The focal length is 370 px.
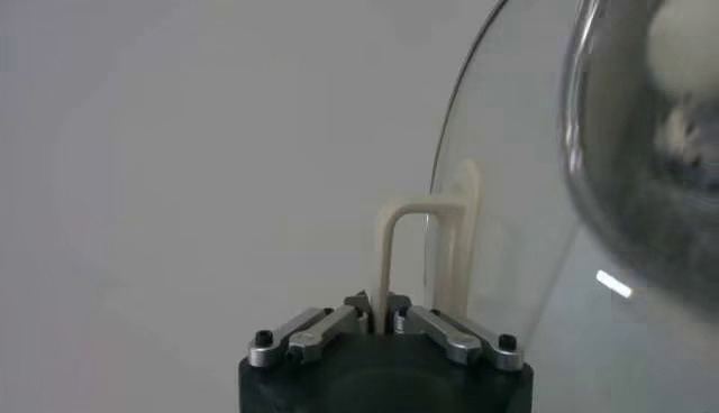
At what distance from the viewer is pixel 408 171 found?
20.16 inches

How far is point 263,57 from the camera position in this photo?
47.5 centimetres

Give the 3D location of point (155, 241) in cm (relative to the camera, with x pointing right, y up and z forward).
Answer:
(-30.0, -4.9, 53.5)

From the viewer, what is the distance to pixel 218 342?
1.973 feet

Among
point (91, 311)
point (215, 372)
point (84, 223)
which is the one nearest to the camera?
point (84, 223)

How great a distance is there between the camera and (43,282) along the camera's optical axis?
0.537 meters

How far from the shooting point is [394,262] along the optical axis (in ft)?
1.863

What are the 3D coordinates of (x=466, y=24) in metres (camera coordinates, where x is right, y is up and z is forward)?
(0.135, 0.235, 0.470)

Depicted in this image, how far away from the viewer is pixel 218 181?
1.663ft

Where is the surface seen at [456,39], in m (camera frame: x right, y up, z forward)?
(0.122, 0.214, 0.469)

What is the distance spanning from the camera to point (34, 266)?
53.0cm

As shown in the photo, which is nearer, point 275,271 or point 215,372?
point 275,271

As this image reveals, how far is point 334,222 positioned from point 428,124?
0.625ft

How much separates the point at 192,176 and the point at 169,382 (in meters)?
0.368

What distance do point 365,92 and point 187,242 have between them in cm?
33.4

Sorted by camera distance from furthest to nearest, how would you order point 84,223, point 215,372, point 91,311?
point 215,372, point 91,311, point 84,223

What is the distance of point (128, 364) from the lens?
0.600 meters

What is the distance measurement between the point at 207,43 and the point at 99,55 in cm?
13.6

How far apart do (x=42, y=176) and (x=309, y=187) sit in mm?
365

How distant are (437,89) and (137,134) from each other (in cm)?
39.9

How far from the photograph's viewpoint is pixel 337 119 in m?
0.485

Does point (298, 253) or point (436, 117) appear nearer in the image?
point (436, 117)

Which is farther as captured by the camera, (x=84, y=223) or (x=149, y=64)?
(x=84, y=223)
